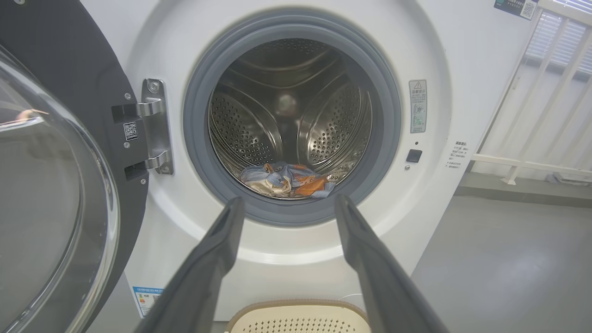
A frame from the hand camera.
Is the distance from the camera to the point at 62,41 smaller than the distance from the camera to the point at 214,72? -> yep
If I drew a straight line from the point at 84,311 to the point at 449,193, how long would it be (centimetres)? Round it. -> 50
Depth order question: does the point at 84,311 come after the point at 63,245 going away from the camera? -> nope
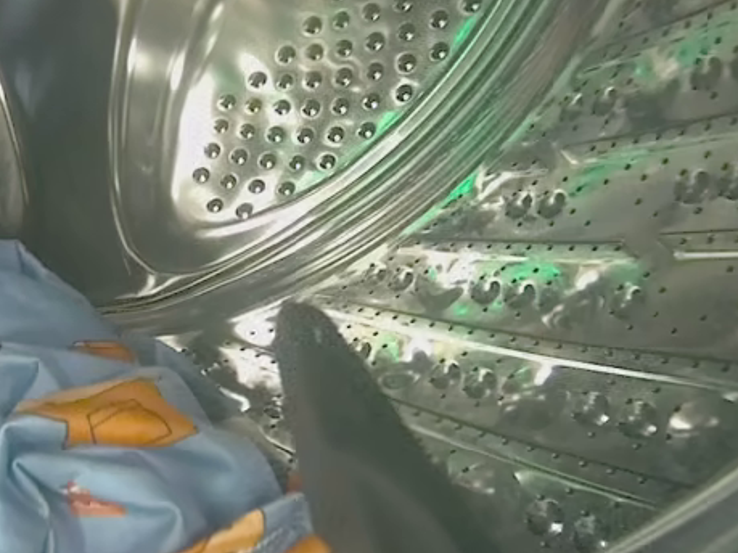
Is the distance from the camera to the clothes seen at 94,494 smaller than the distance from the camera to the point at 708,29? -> yep
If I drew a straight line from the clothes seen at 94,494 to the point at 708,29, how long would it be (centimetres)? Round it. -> 27
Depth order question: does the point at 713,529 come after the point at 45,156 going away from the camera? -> nope
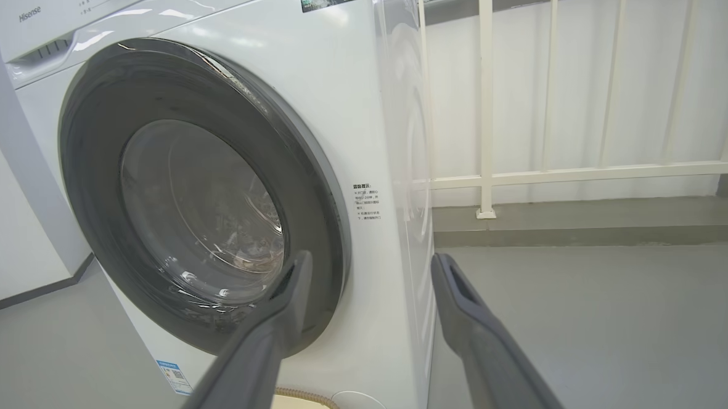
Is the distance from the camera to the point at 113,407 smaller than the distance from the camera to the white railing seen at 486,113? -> yep
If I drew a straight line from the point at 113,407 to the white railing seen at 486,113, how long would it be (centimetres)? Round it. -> 130
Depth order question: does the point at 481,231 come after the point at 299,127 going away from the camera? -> yep
